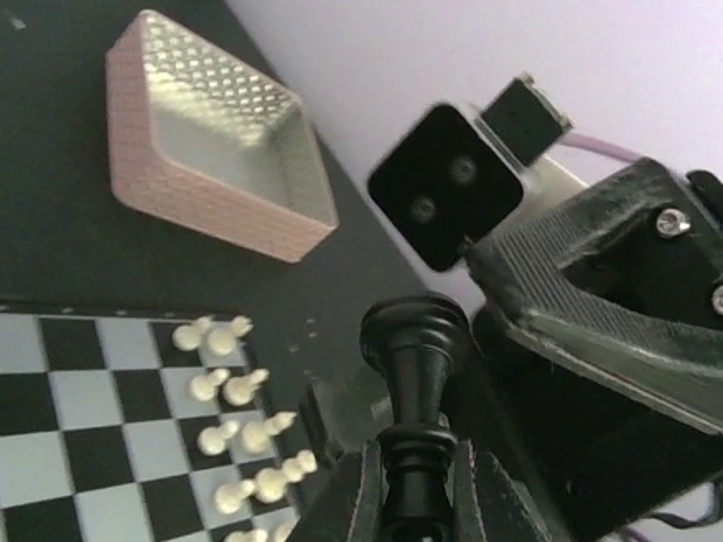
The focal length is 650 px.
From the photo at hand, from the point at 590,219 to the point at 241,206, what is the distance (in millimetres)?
393

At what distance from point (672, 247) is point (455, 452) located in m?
0.078

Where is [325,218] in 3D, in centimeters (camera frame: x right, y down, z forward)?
(-3.0, -4.5, 56.1)

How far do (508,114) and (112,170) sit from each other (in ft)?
1.155

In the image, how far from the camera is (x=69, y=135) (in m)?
0.459

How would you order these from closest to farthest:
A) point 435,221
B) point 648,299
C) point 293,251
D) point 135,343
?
point 648,299
point 435,221
point 135,343
point 293,251

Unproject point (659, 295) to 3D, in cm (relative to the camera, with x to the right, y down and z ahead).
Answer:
(6.5, 0.5, 13.6)

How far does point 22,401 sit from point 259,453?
0.136 meters

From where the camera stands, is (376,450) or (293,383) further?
(293,383)

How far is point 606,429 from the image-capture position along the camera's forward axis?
0.506 feet

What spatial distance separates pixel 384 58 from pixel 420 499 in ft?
2.346

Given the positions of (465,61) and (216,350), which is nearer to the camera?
(216,350)

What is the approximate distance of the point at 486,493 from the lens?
0.243 feet

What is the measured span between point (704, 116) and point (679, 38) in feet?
0.259

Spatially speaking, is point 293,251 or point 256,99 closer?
point 293,251

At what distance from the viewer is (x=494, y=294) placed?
0.318 ft

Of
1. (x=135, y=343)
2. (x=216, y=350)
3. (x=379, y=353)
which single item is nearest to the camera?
(x=379, y=353)

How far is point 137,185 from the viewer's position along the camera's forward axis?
449 millimetres

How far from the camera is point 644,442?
0.480 ft

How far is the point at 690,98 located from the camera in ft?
1.985

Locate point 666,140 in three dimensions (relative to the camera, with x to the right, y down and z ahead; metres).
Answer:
(0.306, -0.131, 0.624)

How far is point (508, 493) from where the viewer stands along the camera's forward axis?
0.074 metres

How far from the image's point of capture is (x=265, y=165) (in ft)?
2.047
